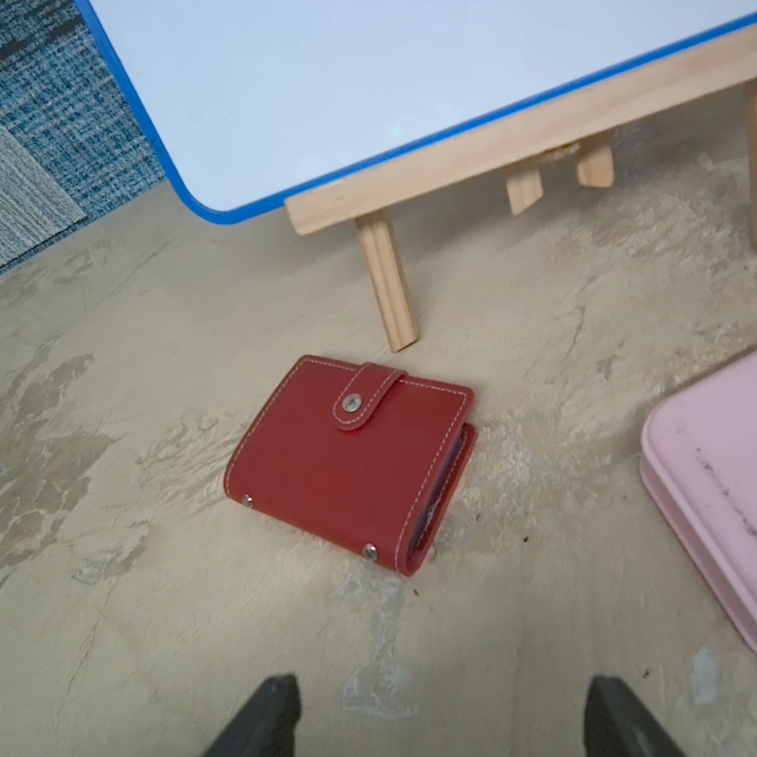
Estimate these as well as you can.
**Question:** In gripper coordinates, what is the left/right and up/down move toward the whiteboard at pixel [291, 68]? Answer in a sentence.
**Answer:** Go 61 mm to the left and 110 mm up.

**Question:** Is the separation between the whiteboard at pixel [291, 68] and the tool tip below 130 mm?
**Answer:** no

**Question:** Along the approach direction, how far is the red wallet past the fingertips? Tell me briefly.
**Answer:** 141 mm from the fingertips.

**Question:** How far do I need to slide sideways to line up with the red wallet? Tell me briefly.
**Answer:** About 41 mm to the left.

